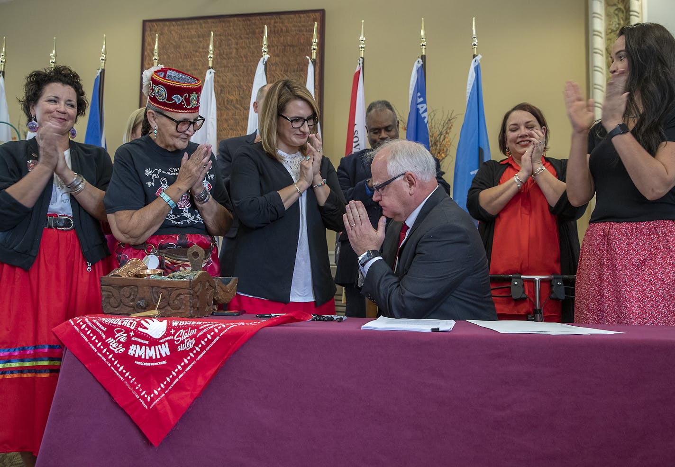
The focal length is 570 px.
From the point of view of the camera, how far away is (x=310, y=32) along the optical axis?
5.55 m

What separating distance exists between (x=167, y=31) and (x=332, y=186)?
397cm

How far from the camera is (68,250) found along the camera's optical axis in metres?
2.32

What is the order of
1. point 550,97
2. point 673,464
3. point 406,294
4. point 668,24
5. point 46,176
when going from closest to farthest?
point 673,464
point 406,294
point 46,176
point 668,24
point 550,97

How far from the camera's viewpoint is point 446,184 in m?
3.35

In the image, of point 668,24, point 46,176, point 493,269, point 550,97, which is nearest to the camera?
point 46,176

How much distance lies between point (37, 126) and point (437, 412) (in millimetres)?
1983

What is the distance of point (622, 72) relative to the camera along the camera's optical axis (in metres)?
2.21

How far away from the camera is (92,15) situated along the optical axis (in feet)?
20.0

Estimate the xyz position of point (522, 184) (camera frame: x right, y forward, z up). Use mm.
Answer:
(923, 2842, 243)

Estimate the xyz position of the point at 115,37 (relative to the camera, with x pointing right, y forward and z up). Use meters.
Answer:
(-2.33, 6.00, 2.06)

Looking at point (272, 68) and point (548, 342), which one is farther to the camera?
point (272, 68)

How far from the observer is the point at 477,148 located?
434cm

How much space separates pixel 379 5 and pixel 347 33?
16.0 inches

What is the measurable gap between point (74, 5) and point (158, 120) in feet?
15.6

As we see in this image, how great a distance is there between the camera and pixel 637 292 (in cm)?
204

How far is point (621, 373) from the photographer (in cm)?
134

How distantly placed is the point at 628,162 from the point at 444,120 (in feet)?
11.0

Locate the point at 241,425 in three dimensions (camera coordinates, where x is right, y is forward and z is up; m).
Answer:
(-0.25, 1.49, -0.50)

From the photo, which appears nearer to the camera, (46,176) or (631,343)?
(631,343)

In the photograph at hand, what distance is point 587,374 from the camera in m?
1.35

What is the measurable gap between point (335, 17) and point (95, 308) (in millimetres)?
4122

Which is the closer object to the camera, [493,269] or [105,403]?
[105,403]
